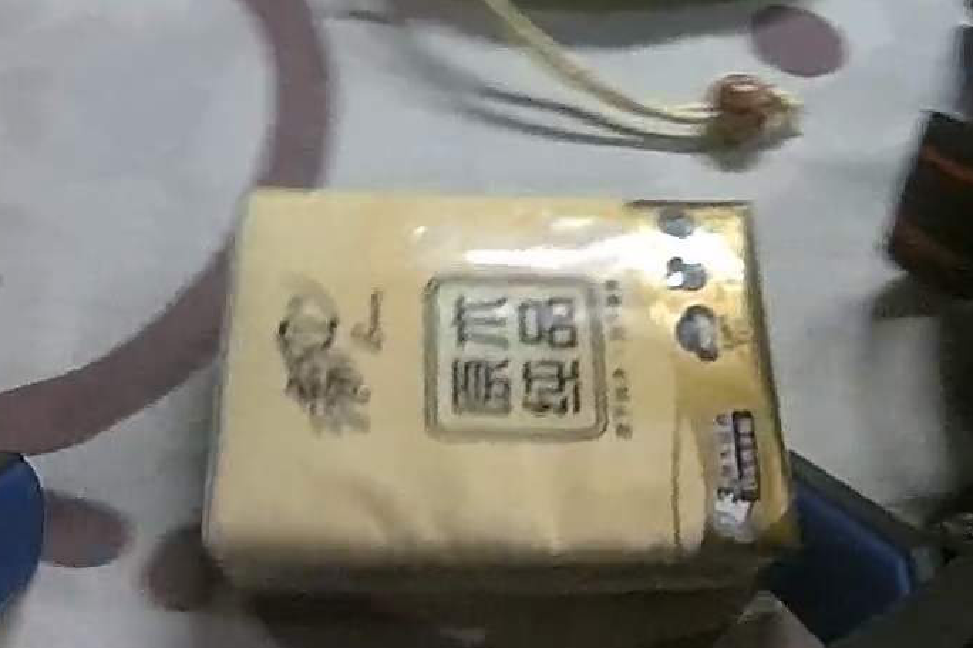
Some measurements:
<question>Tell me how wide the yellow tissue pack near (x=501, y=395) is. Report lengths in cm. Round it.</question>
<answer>Around 7 centimetres across.</answer>
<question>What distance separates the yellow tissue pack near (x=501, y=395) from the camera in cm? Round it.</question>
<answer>Maybe 13 centimetres.</answer>
